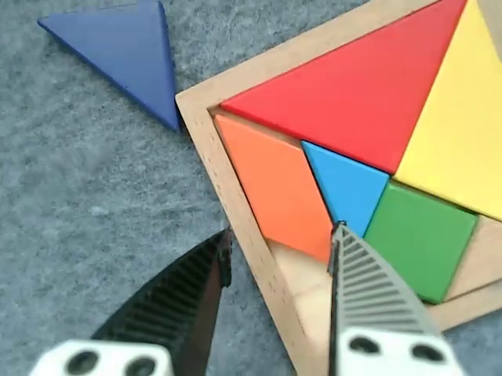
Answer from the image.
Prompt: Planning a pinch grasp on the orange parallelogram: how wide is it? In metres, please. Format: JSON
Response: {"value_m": 0.025}

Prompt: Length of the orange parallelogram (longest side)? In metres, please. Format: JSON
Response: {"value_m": 0.053}

